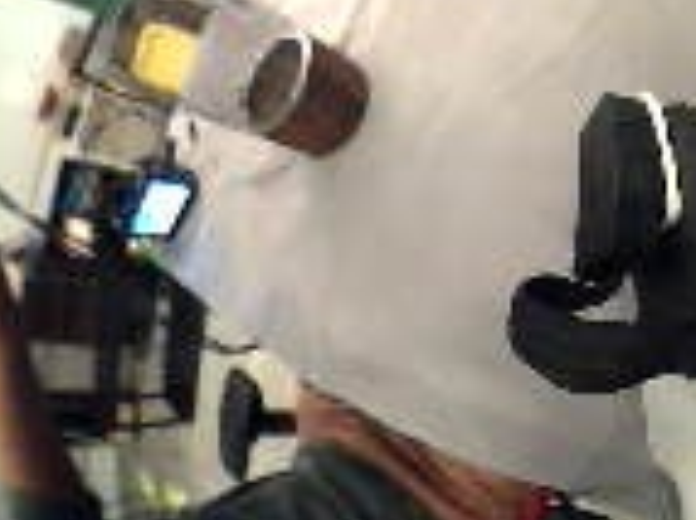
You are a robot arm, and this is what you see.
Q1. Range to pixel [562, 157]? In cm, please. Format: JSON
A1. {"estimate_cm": 24.3}

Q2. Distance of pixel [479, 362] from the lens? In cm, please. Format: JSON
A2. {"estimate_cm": 29.0}

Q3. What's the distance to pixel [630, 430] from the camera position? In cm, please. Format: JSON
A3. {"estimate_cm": 21.2}

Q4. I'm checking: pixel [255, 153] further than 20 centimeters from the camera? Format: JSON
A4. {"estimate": true}

